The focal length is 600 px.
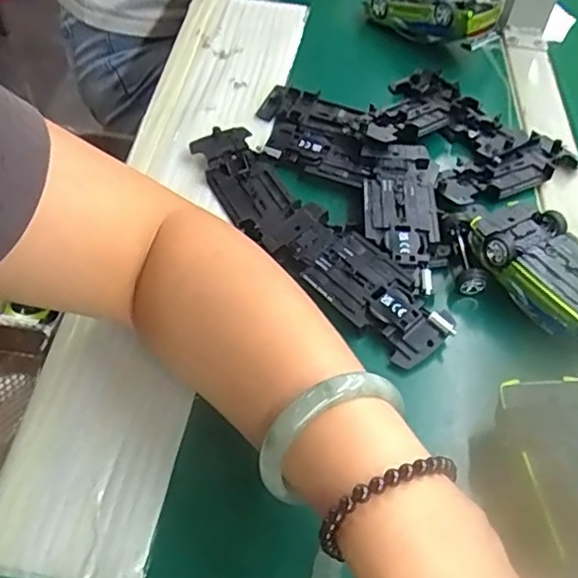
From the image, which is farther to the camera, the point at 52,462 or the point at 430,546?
the point at 52,462

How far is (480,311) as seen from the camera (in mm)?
373

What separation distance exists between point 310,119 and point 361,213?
0.122 m

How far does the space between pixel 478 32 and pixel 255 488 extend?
0.427 m

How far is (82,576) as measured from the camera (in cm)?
26.0

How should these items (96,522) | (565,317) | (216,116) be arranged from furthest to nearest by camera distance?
(216,116), (565,317), (96,522)

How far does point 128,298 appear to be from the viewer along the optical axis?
11.85 inches

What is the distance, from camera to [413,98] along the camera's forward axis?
0.491m

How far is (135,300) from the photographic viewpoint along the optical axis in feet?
0.988

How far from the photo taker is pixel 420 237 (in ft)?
1.256

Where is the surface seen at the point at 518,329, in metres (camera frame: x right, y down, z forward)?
(0.141, 0.025, 0.360)

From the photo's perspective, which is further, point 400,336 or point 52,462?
point 400,336

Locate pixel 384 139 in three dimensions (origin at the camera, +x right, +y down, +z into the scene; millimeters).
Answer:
(69, -107, 437)

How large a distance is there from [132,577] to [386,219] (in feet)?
0.830

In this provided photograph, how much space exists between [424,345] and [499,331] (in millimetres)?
61

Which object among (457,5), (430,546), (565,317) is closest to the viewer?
(430,546)

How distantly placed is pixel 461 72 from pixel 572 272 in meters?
0.282

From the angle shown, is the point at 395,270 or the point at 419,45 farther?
the point at 419,45

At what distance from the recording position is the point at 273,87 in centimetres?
50.8

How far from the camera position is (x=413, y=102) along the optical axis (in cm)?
48.9

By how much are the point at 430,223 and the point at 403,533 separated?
0.243 meters

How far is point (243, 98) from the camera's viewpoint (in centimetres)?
50.3

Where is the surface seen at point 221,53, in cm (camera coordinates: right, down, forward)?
(-5.8, -20.4, 54.3)
